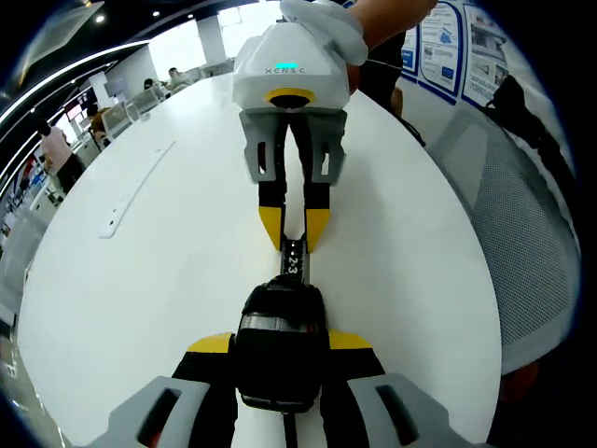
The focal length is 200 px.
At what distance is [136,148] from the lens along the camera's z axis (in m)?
0.445

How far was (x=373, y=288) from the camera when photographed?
0.171 meters

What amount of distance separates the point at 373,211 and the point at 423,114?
2168mm

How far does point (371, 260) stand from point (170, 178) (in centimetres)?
34.3

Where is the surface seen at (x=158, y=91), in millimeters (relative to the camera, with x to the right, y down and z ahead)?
(-2243, -2562, 2204)

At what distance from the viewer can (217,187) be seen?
27.0 centimetres

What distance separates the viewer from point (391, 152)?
300 millimetres

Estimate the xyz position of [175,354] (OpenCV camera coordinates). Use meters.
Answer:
(-0.106, 0.113, 0.145)

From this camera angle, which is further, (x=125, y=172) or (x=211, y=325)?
(x=125, y=172)

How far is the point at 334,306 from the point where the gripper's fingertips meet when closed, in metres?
0.064

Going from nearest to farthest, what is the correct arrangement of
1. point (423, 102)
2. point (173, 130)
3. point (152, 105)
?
point (173, 130), point (423, 102), point (152, 105)

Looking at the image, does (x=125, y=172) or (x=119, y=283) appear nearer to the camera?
(x=119, y=283)

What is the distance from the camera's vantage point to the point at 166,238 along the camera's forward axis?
225mm

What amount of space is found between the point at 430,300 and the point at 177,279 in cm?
26.9

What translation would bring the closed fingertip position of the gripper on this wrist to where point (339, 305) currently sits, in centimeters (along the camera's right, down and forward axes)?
(4.4, 0.3, 5.0)

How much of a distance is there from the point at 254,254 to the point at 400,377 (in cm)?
17.2

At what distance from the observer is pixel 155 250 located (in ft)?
0.706

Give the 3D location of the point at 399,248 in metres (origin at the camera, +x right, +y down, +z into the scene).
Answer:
(0.125, 0.013, 0.192)

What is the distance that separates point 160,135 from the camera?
1.516 feet

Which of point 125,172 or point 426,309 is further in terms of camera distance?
point 125,172

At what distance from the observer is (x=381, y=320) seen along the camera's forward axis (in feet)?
0.500

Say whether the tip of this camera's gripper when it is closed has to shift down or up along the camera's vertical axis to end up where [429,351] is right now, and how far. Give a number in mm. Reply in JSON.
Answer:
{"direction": "down", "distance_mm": 49}

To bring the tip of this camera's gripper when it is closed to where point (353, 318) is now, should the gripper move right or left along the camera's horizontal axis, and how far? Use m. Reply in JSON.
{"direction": "right", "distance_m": 0.056}

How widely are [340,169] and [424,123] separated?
2208 millimetres

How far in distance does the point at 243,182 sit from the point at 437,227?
273 millimetres

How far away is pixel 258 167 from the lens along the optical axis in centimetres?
16.0

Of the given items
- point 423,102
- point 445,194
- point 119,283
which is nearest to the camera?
point 119,283
